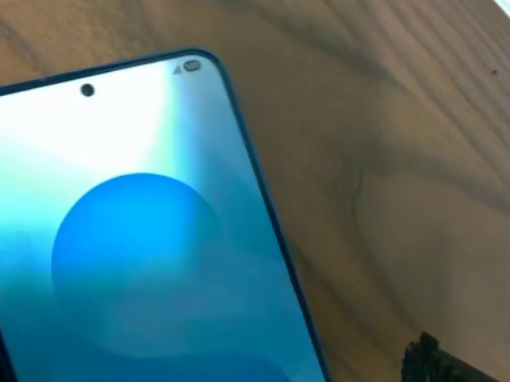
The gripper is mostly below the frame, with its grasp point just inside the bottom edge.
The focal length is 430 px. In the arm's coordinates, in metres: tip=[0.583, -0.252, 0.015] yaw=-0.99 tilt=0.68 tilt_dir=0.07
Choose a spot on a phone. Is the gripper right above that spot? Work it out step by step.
Phone: at (134, 267)
Going straight down, the gripper lands at: (185, 357)
Gap right in the picture ≈ -0.013 m
Gap up in the picture ≈ 0.022 m
Picture right, in the arm's axes = (cos(yaw), sin(yaw)) = (cos(-0.99), sin(-0.99)) = (0.549, -0.836)
Picture up, in the arm's axes = (-sin(yaw), cos(yaw)) = (0.836, 0.549)
Move = gap right · picture right + gap up · picture up = -0.013 · (0.549, -0.836) + 0.022 · (0.836, 0.549) = (0.011, 0.023) m
Target = tip + move = (0.583, -0.252) + (0.011, 0.023) = (0.594, -0.229) m
Distance to move = √(0.011² + 0.023²) = 0.025 m
Lined up (within 0.02 m)? 0.025 ≥ 0.02, so no
